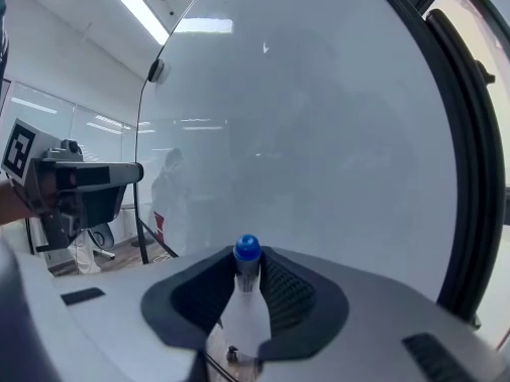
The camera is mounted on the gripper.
| the blue cap width across | 1.7 cm. |
| the blue cap distance to camera | 9.3 cm. |
